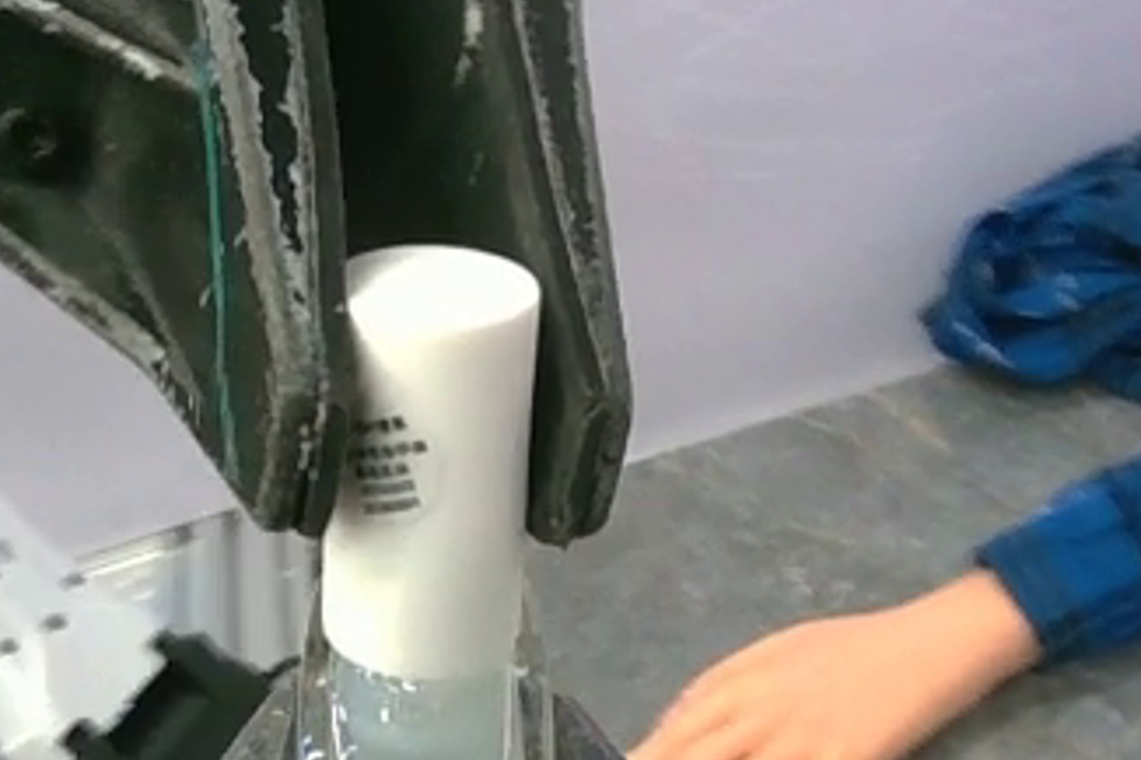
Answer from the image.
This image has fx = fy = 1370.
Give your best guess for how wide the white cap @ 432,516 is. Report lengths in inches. 0.5 in
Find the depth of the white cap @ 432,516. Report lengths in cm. 10.3 cm
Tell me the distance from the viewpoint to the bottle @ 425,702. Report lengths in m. 0.111 m
